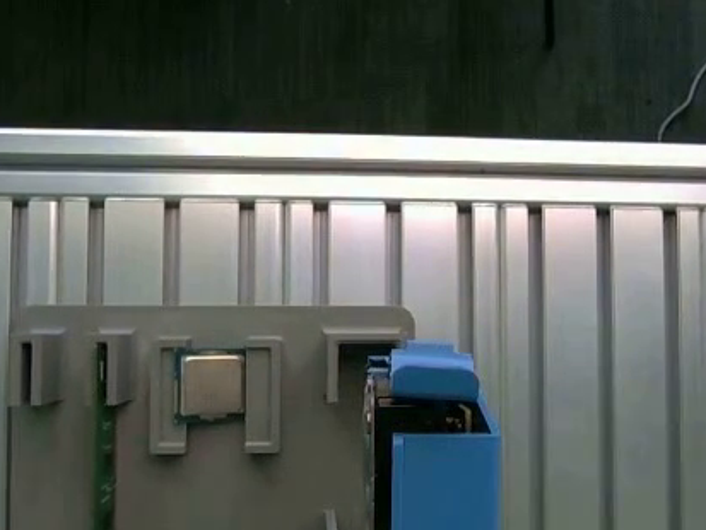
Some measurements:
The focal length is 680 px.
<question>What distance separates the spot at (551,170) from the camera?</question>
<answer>roughly 38.0 centimetres</answer>
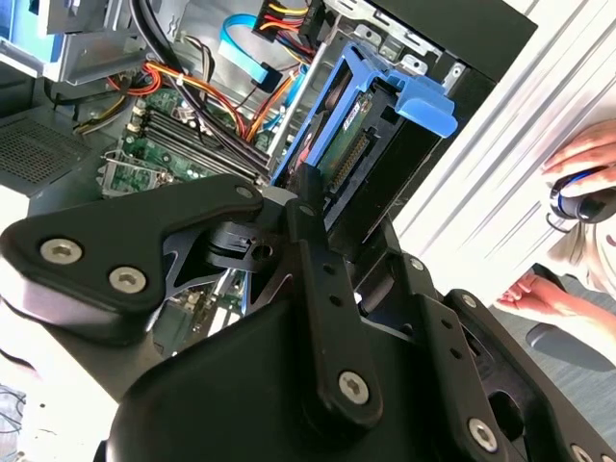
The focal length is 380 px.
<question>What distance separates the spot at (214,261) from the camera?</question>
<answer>roughly 11.0 centimetres</answer>
